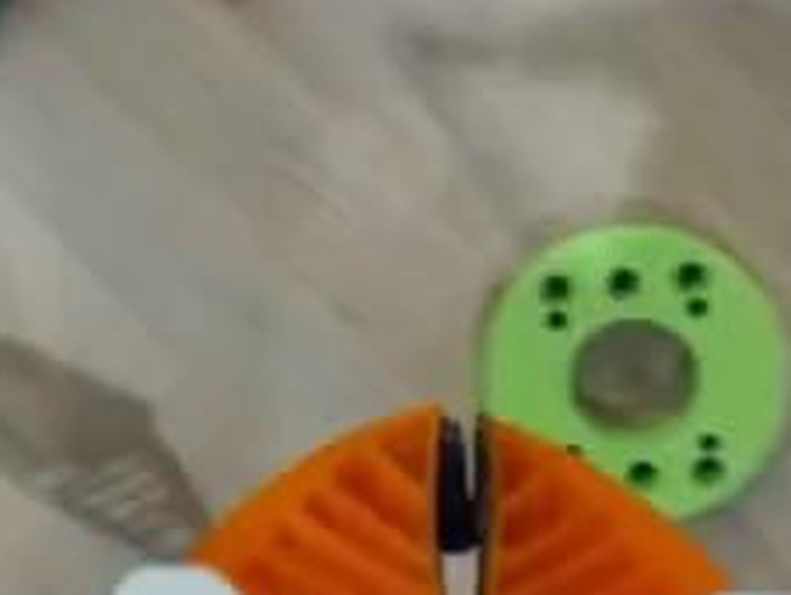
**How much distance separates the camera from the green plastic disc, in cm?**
around 38.4 centimeters

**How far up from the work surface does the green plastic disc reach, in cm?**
around 2.0 centimeters

